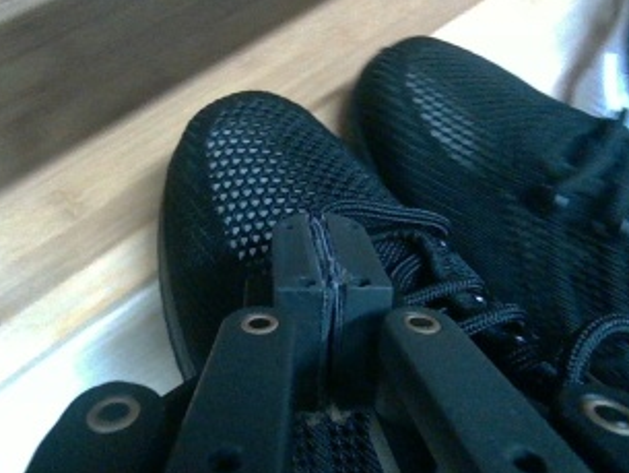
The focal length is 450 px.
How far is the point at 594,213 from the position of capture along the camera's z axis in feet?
0.494

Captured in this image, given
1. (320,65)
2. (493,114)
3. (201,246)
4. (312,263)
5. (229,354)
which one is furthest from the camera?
(320,65)

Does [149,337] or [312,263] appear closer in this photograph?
[312,263]

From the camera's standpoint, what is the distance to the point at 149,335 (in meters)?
0.185

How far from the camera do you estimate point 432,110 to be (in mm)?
185

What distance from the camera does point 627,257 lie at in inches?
5.78

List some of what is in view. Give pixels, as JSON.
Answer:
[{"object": "laces", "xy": [454, 269]}]

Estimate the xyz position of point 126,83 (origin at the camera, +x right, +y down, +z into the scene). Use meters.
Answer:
(-0.098, -0.080, 0.225)

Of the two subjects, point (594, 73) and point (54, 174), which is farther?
point (594, 73)

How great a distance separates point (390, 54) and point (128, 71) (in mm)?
135

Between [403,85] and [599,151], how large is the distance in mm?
75

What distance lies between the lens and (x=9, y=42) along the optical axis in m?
0.224

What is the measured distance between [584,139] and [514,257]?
1.84 inches

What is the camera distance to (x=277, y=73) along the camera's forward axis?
24.4 cm

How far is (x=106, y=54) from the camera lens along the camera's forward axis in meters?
0.231

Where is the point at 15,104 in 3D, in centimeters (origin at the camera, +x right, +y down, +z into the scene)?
(-15.0, -6.6, 21.0)

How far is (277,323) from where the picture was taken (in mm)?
75

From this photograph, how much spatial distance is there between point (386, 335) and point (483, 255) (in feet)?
0.361
